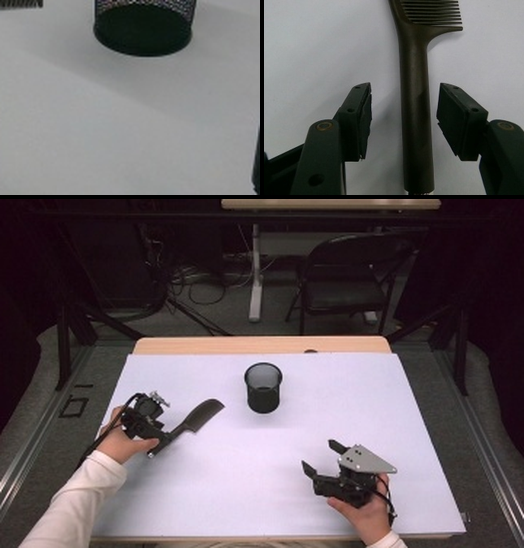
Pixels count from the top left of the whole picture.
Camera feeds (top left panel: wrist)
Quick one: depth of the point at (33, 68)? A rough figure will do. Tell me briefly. Maybe 27 centimetres.
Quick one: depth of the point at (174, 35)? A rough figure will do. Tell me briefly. Maybe 29 centimetres.
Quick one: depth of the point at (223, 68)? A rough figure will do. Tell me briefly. Maybe 29 centimetres.
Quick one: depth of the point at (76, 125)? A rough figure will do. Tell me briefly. Maybe 23 centimetres.
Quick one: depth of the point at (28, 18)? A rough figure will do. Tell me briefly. Maybe 34 centimetres.
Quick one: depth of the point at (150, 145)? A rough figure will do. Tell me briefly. Maybe 22 centimetres.
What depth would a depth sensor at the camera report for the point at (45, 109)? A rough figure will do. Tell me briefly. 24 centimetres.
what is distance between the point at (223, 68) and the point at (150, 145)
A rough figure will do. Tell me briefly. roughly 10 centimetres
